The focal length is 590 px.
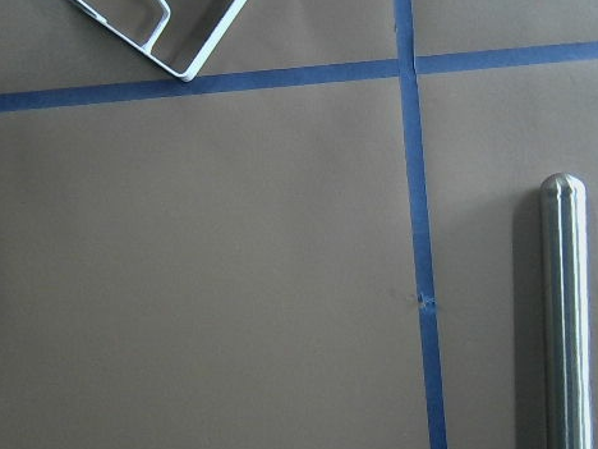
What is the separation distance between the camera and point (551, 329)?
320 millimetres

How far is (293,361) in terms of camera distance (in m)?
0.335

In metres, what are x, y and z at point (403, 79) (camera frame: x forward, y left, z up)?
(0.330, -0.058, 0.080)

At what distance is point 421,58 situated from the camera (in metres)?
0.329

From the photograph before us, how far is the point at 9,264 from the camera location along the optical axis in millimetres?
335

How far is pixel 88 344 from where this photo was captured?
13.24 inches

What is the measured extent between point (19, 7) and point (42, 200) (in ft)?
0.345

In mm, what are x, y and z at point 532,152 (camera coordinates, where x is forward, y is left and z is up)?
(330, -131, 40)

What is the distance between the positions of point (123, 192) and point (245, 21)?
11.6 centimetres

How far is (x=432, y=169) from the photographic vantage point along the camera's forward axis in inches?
13.02

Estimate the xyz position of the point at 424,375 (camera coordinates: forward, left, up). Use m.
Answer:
(0.334, -0.072, -0.086)

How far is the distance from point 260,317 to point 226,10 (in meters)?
0.170

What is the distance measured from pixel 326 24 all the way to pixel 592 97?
154 millimetres

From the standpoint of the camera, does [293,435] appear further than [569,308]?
Yes

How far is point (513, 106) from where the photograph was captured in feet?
1.080

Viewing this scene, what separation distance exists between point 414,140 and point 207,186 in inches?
4.65

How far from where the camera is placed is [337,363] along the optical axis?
335mm

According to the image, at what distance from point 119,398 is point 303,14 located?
0.777ft

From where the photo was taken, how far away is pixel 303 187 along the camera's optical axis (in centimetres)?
33.2
